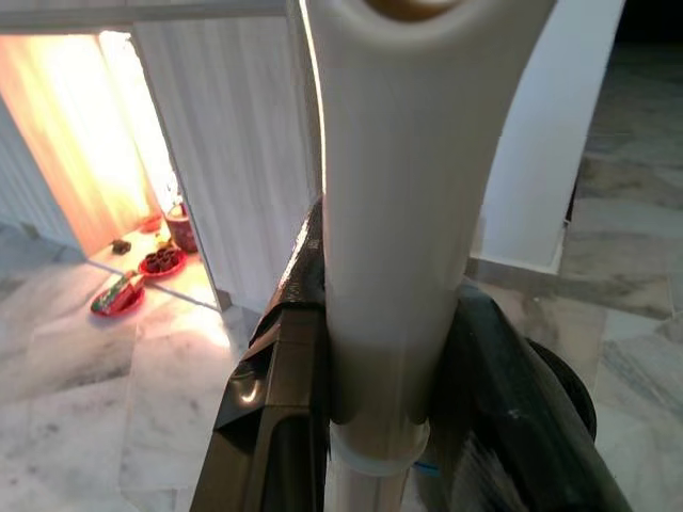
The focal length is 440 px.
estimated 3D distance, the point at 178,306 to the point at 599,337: 116.5 cm
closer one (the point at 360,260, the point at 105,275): the point at 360,260
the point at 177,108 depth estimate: 90.3 cm
